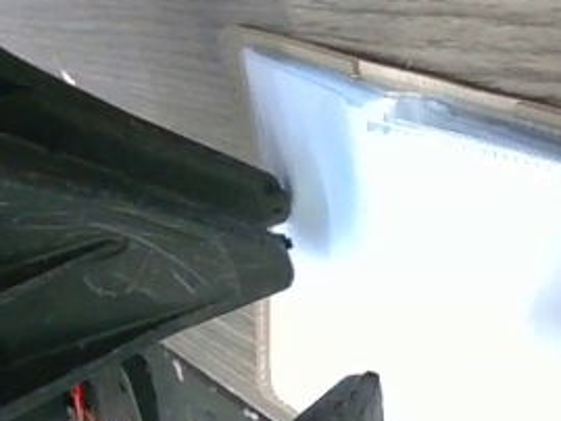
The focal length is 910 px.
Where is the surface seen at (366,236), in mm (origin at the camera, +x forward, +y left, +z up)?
(207, -20, -6)

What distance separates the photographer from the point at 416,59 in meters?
0.173

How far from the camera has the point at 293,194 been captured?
23.1 centimetres

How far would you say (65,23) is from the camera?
13.05 inches

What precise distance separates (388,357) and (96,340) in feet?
0.214

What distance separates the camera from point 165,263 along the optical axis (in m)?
0.197

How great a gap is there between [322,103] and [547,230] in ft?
0.219

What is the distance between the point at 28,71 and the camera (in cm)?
22.0

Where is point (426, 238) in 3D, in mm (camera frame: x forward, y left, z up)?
(187, -30, -6)

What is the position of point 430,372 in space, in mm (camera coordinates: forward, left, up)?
(203, -34, -37)

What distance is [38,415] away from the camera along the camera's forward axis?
44.8 cm

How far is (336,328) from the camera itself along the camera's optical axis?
235mm

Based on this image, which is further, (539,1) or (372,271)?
(372,271)

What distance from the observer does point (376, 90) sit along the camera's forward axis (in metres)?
0.184

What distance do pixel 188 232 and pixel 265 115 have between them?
47 mm

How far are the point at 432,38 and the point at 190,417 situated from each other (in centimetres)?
23.9

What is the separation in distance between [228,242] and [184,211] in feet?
0.035

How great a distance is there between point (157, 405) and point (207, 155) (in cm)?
20.0

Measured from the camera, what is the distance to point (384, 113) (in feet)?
0.604
